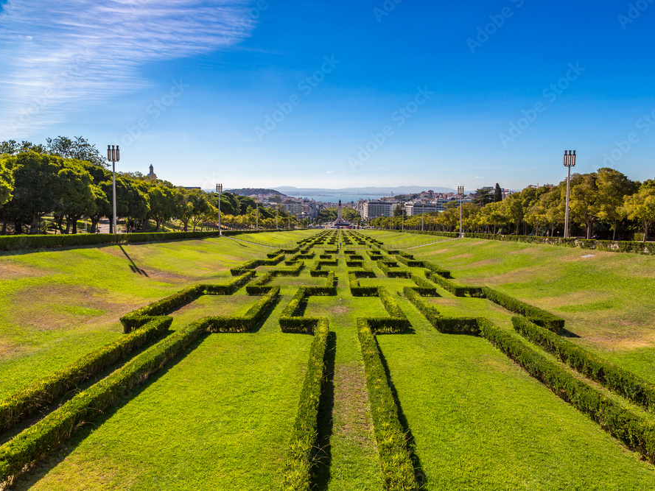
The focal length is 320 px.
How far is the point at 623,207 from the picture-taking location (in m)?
37.8

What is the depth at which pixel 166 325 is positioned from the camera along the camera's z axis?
591 inches

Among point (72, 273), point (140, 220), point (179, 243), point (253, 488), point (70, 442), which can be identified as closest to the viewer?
point (253, 488)

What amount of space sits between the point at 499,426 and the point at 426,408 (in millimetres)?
1824

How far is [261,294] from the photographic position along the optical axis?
22.6 m

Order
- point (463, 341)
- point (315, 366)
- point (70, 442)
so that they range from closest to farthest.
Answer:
point (70, 442)
point (315, 366)
point (463, 341)

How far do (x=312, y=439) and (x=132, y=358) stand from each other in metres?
8.46

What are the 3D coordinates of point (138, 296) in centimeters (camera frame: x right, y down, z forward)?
(-1207, 328, 2117)

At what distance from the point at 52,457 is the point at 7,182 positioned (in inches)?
1254

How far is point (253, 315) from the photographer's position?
1602 centimetres

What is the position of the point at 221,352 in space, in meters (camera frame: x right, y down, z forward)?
(-4.13, 4.23, 12.83)

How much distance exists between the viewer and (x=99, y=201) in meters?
45.6

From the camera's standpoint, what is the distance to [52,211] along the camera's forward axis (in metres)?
37.6

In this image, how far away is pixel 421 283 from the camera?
2469 cm

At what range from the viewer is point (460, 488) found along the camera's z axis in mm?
6185

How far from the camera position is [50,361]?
11535 millimetres

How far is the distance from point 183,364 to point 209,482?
6.12 metres

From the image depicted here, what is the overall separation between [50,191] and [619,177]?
241ft

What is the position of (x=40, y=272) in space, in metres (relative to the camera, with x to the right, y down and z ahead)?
(-17.20, 1.66, 20.14)

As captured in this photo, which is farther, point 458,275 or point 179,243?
point 179,243

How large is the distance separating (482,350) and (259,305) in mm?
11170

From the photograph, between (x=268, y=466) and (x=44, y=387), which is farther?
(x=44, y=387)

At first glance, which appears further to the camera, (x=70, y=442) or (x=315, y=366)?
(x=315, y=366)
